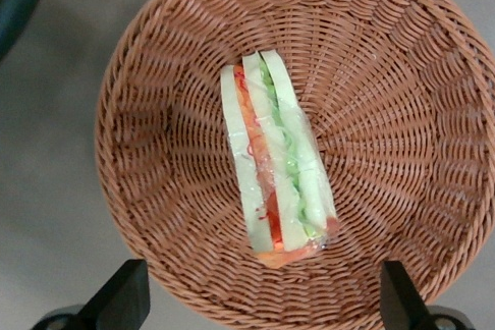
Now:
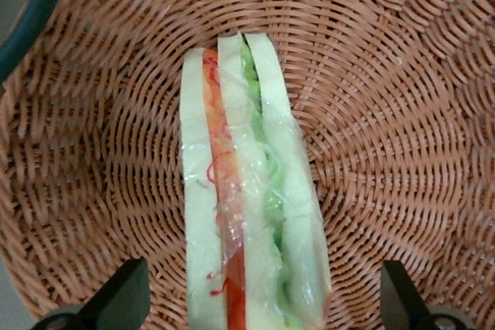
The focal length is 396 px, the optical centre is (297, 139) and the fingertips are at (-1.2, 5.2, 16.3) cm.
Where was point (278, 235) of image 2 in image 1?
[296, 182]
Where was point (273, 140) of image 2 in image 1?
[287, 124]
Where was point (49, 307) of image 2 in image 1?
[150, 255]
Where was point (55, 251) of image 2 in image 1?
[147, 218]
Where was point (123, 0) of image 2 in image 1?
[174, 39]
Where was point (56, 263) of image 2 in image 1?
[149, 226]
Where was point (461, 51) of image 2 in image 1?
[417, 45]
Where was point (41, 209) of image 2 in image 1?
[135, 189]
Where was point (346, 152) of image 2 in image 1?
[342, 127]
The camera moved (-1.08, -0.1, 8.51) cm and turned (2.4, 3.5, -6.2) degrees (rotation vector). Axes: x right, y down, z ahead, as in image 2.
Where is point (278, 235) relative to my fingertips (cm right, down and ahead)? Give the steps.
In image 1: (296, 182)
Lens distortion: small
Without the rotation = (296, 182) rotated by (-2.4, -3.5, 6.2) degrees = (266, 197)
Parallax in y = 197 - 235 = -38 px
Pixels from centre = 197 - 139 = 58 px
Depth = (focal length × move down - pixels from centre × move ahead) / parallax = (396 × (-0.1) - 58 × 8.51) / (-38) = (-39.6 - 493.58) / (-38) = -533.18 / (-38) = 14.0 cm
Right of the camera = (x - centre x) × depth / focal length = (278 - 297) × 14.0 / 396 = -0.7 cm
Down from the camera = (y - centre y) × depth / focal length = (235 - 139) × 14.0 / 396 = 3.4 cm
Offset = (right, down, depth) - fingertips = (-0.7, 3.4, 14.0) - (-1.2, 5.2, 16.3) = (0.5, -1.8, -2.3) cm
If I closed now, would that point be between the fingertips? no
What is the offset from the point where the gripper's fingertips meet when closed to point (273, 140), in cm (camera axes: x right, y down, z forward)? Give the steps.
In image 1: (287, 124)
Lens distortion: small
Without the rotation = (287, 124) rotated by (-2.4, -3.5, 6.2) degrees = (264, 138)
Parallax in x = 264 - 273 = -9 px, too small to triangulate
Depth ≈ 16.3 cm
Right of the camera = (x - centre x) × depth / focal length = (273 - 297) × 16.3 / 396 = -1.0 cm
Down from the camera = (y - centre y) × depth / focal length = (140 - 139) × 16.3 / 396 = 0.0 cm
Offset = (right, down, depth) - fingertips = (-1.0, 0.0, 16.3) - (-1.2, 5.2, 16.3) = (0.2, -5.2, 0.0) cm
If I closed now, would that point be between the fingertips? no
